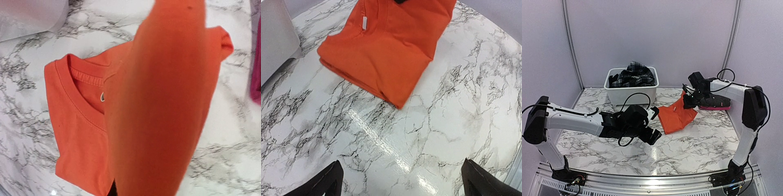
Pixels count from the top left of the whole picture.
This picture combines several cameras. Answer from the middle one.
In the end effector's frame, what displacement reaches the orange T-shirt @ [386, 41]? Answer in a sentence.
It needs 2.9 centimeters left, 7.2 centimeters up and 21.0 centimeters forward.
